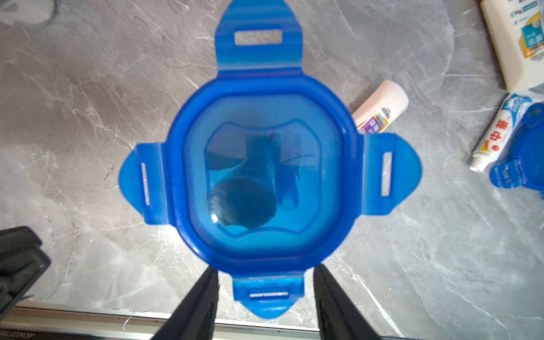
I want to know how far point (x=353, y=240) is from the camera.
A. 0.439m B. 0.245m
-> B
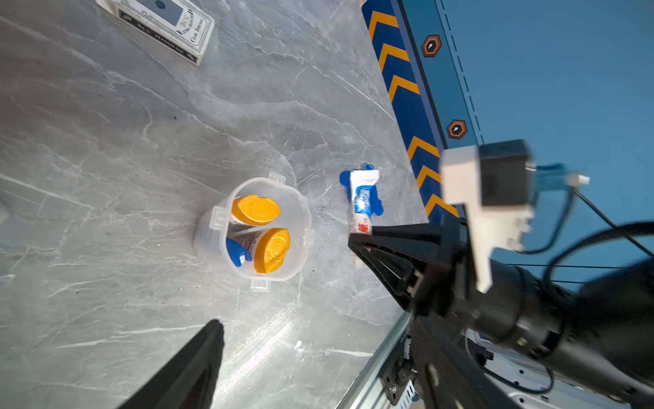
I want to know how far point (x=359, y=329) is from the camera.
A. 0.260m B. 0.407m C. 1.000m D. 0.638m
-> B
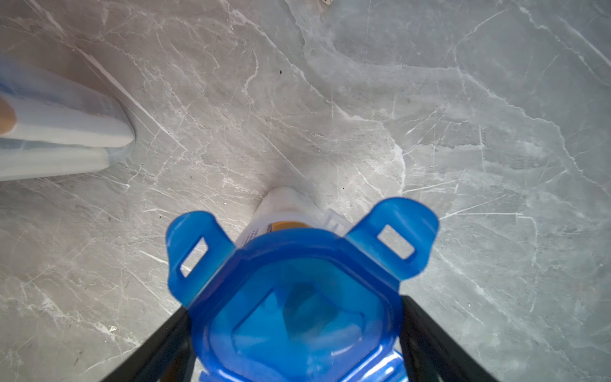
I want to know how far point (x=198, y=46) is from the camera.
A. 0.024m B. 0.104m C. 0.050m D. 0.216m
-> D
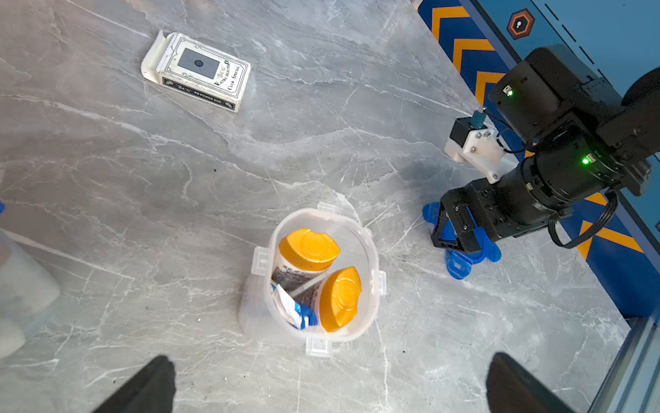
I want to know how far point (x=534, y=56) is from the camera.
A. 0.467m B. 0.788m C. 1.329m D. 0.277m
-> D
